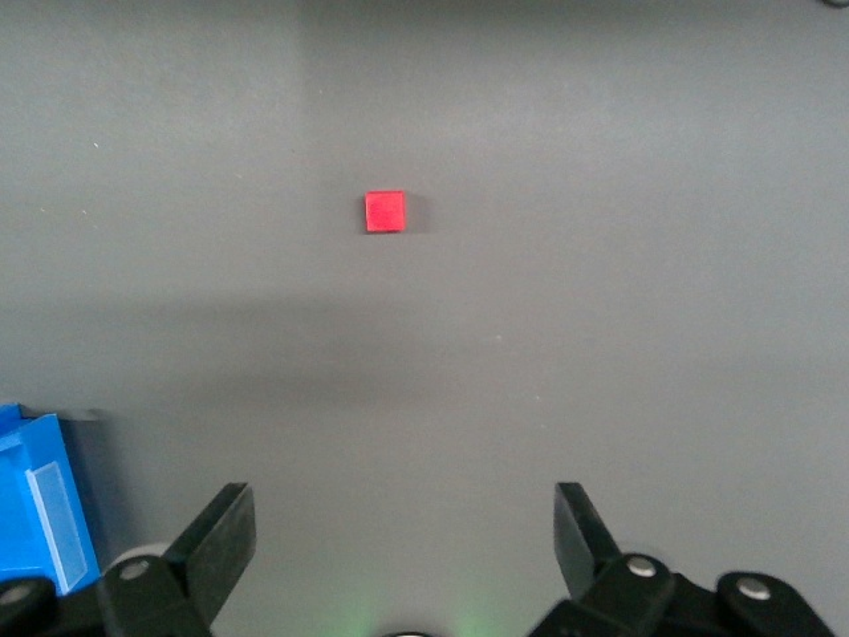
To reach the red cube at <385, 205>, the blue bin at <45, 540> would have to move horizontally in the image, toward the right.
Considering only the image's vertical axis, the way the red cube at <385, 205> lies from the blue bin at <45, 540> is up.
